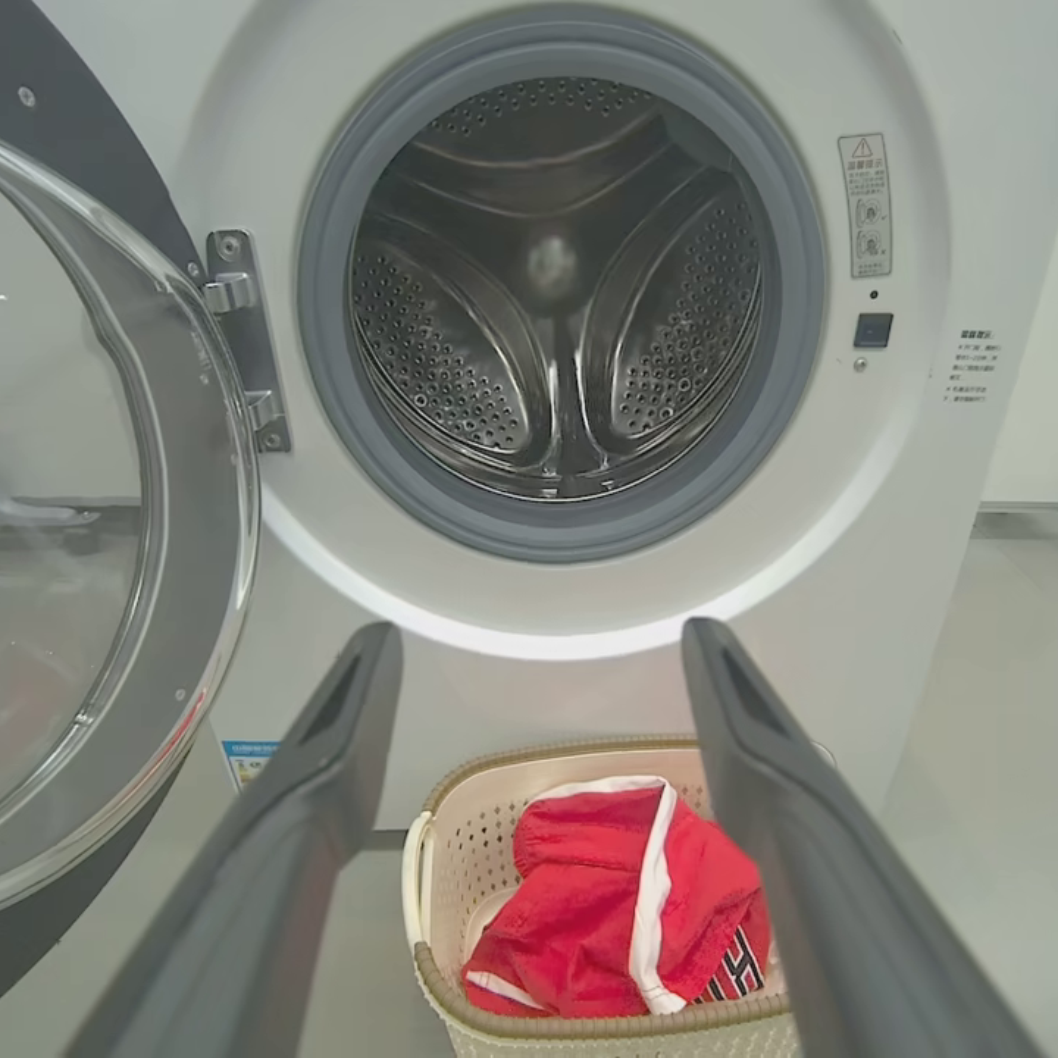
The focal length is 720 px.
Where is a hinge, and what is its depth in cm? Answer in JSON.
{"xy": [229, 288], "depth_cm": 35.4}
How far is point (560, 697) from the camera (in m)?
0.49
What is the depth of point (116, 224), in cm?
23.4
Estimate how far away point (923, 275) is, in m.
0.38
